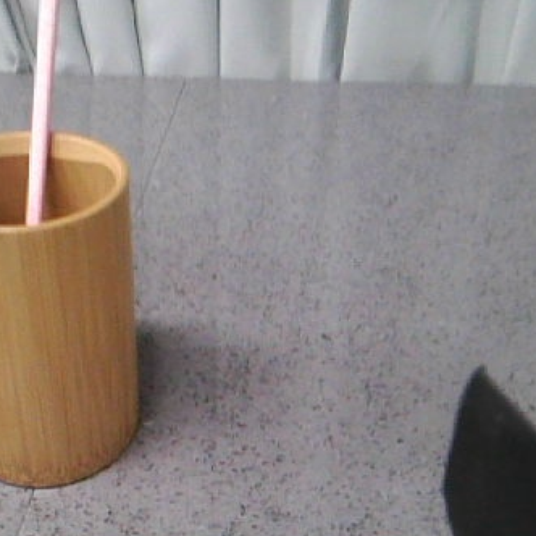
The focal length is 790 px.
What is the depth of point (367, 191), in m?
0.543
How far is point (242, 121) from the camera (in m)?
0.644
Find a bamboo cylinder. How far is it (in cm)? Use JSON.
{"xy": [34, 301], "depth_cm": 28.2}
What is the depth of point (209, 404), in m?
0.377
